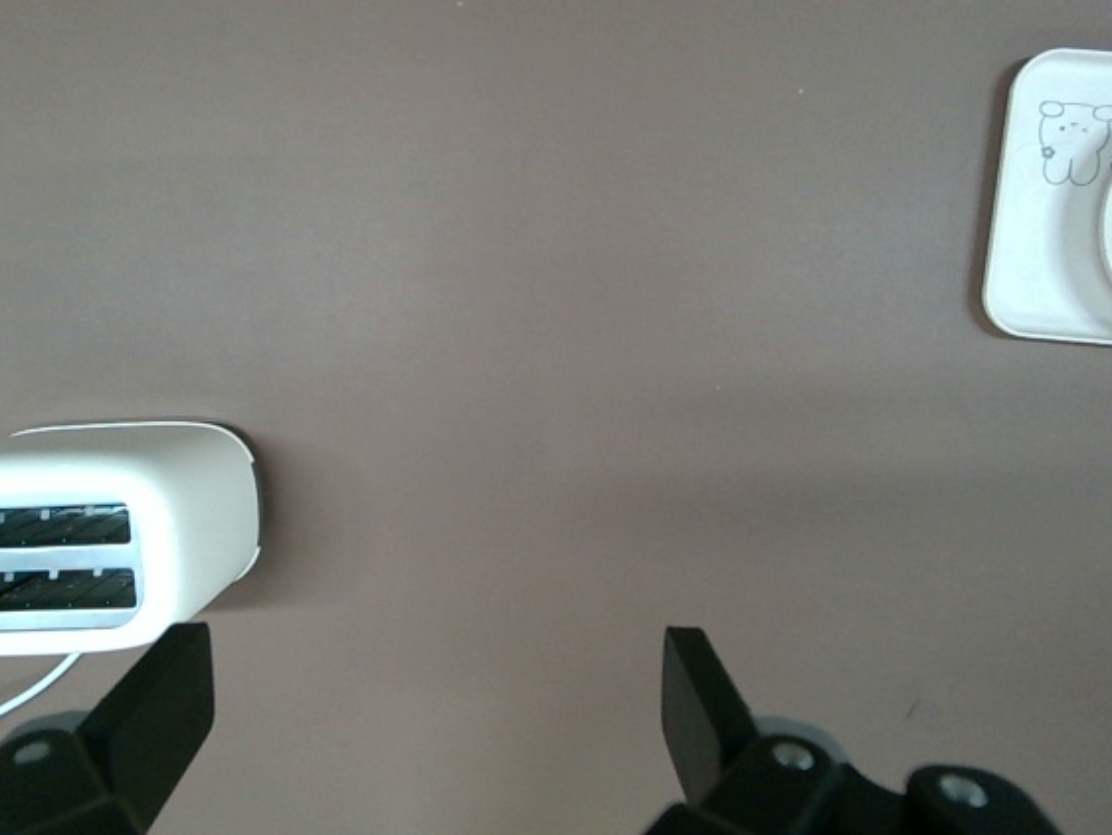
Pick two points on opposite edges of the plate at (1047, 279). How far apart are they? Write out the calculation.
True size ≈ 22.2 cm
Edge pixels: (1047, 52), (1047, 339)
Size in pixels = 339 - 52 = 287 px
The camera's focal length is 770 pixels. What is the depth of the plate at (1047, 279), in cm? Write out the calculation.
Depth = focal length * true size / size in pixels = 770 * 22.2 / 287 = 59.6 cm
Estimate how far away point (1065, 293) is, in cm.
59.9
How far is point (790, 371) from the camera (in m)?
0.614
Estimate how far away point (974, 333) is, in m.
0.608
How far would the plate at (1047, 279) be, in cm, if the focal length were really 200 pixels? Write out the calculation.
Depth = focal length * true size / size in pixels = 200 * 22.2 / 287 = 15.5 cm
